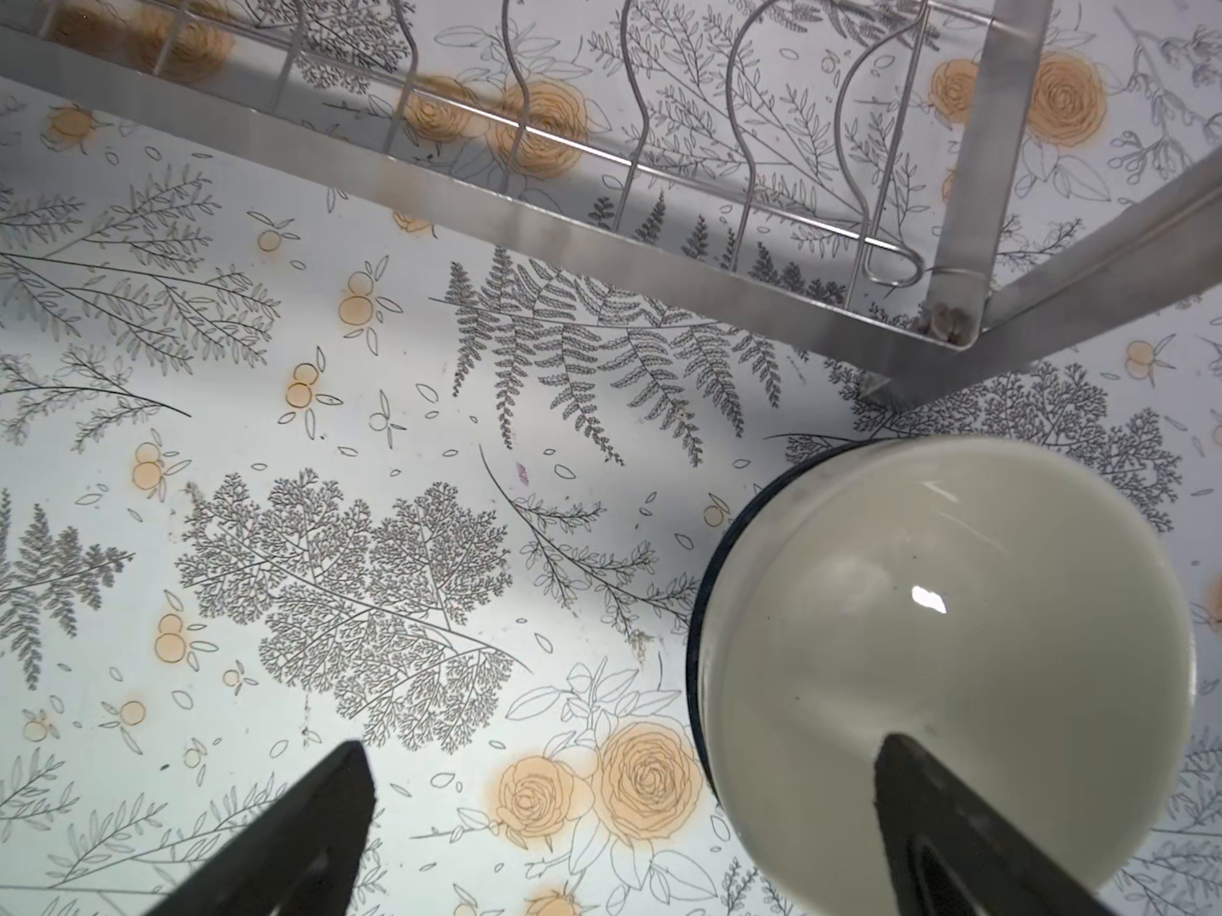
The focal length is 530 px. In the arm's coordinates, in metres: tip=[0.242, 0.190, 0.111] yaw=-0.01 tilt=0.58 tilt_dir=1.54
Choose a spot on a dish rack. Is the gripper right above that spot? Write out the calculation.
Dish rack: pixel (609, 183)
Going straight down, the gripper lands at: (618, 650)
Gap right in the picture ≈ -0.006 m
Gap up in the picture ≈ 0.169 m
Picture right, in the arm's axes = (cos(yaw), sin(yaw)) = (cos(-0.01), sin(-0.01)) = (1.000, -0.010)
Picture up, in the arm's axes = (-sin(yaw), cos(yaw)) = (0.010, 1.000)
Move = gap right × picture right + gap up × picture up = -0.006 × (1.000, -0.010) + 0.169 × (0.010, 1.000) = (-0.004, 0.169) m
Goal = tip + move = (0.242, 0.190) + (-0.004, 0.169) = (0.238, 0.359) m
Distance to move = √((-0.004)² + 0.169²) = 0.169 m
Lined up (within 0.02 m)? 0.169 ≥ 0.02, so no
